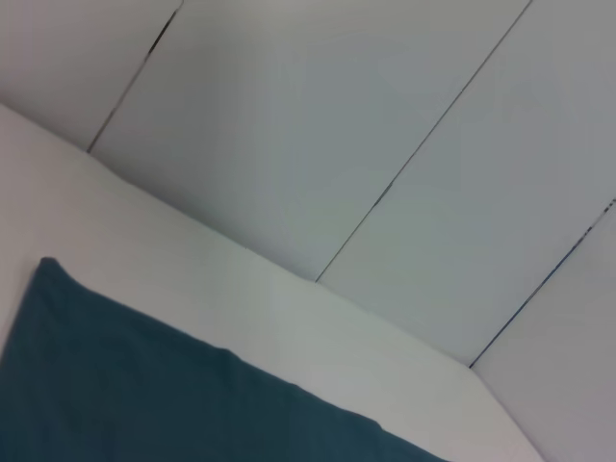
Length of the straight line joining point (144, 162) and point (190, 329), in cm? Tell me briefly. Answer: From point (144, 162) to point (190, 329) it is 34.0 cm.
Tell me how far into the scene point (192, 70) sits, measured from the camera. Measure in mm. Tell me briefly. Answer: The distance between the lens and point (192, 70) is 776 mm.
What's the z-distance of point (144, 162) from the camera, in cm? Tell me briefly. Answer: Point (144, 162) appears at a camera distance of 81.3 cm.
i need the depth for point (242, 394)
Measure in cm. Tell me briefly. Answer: The depth of point (242, 394) is 51.2 cm.
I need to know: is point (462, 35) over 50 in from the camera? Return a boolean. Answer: false
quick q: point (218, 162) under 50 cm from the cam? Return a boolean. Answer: false
